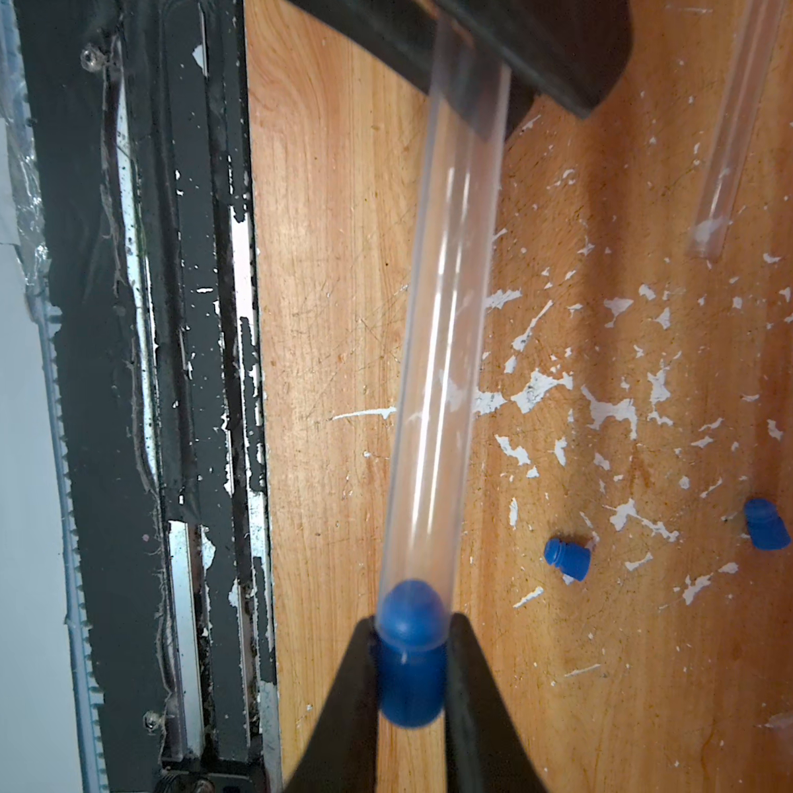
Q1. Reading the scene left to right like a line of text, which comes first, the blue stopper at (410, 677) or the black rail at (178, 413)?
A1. the black rail

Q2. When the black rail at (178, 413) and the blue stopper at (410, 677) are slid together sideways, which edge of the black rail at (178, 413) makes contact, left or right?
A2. right

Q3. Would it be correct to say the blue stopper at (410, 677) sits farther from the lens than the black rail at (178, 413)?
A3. no

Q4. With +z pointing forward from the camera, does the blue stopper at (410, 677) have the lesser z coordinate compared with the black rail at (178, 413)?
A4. yes

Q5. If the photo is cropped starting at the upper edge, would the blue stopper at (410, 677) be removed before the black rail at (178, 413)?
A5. no

